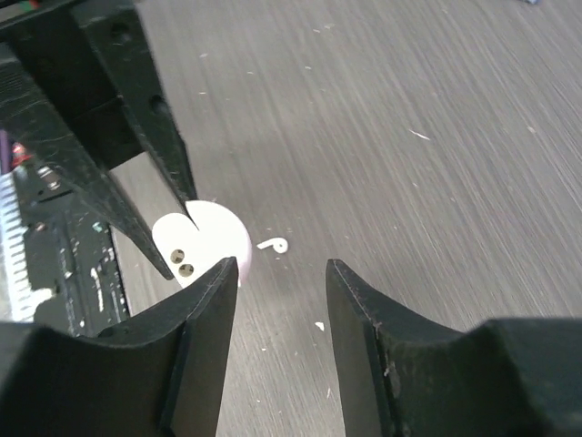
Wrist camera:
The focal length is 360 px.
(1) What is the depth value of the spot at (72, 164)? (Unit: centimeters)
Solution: 15.2cm.
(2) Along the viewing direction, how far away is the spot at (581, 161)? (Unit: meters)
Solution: 0.382m.
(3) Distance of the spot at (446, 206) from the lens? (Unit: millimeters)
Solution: 384mm.
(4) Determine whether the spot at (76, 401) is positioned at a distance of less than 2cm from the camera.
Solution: No.
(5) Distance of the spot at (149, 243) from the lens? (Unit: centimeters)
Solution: 17.8cm.
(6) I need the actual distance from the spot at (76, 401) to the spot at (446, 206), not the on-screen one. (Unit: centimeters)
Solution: 39.6cm.
